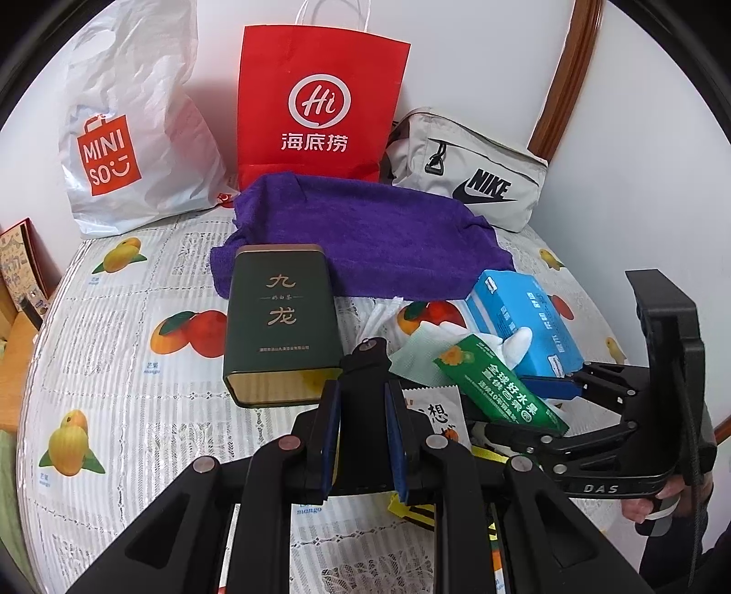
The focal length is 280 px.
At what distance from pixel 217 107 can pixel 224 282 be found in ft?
1.151

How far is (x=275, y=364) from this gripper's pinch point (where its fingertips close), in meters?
0.059

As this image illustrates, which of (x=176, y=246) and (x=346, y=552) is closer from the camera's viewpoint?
(x=346, y=552)

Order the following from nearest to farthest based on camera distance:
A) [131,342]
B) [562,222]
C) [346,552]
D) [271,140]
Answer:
[346,552]
[131,342]
[271,140]
[562,222]

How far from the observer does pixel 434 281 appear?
294 millimetres

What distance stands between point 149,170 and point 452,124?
46.4 cm

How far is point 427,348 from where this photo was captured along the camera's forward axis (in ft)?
0.771

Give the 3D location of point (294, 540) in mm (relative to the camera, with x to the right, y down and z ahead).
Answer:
(-45, 150, 140)

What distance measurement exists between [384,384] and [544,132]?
802mm

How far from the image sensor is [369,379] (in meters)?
0.128

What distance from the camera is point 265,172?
0.365 meters

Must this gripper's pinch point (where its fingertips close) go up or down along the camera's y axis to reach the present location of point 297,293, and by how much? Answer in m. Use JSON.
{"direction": "up", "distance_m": 0.052}

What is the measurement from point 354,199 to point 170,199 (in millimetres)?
272

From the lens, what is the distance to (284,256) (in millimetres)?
219

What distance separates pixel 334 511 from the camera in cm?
16.0

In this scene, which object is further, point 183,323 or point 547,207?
point 547,207

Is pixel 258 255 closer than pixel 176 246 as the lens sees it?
Yes

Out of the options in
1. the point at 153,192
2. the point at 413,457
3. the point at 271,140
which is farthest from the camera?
the point at 271,140

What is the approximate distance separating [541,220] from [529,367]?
63.9cm

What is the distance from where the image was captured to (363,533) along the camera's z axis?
0.501ft

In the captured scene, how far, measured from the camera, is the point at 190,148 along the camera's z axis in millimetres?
253

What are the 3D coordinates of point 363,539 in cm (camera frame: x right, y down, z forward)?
(0.2, 15.4, 15.0)

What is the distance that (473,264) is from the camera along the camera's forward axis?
1.227 feet

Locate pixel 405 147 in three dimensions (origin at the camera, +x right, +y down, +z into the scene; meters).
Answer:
(0.077, -0.297, 0.421)

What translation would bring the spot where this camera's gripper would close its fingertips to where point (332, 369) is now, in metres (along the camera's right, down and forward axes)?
(-0.017, -0.003, 0.040)

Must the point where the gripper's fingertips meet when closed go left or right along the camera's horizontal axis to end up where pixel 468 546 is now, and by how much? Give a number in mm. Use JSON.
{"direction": "right", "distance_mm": 22}

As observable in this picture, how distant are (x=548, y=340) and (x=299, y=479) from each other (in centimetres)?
26.0
